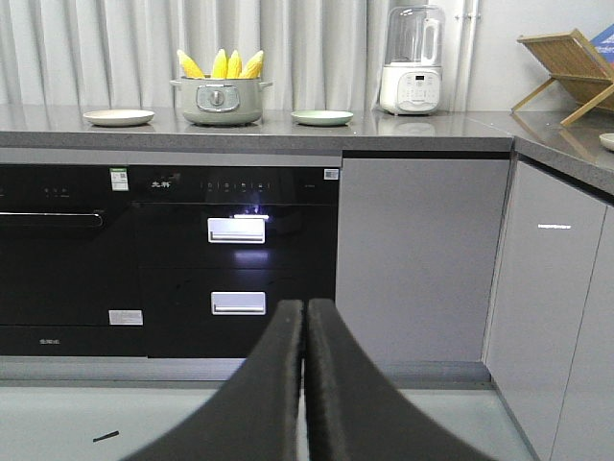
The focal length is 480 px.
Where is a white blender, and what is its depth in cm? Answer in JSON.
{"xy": [410, 90], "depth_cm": 164.3}
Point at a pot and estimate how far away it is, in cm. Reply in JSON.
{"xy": [212, 101], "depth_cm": 133.1}
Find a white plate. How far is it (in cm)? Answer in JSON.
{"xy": [113, 117], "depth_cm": 134.0}
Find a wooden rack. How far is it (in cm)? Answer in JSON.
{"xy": [574, 64], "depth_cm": 149.4}
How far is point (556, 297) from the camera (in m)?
1.07
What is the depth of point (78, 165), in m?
1.31
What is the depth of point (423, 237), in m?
1.37
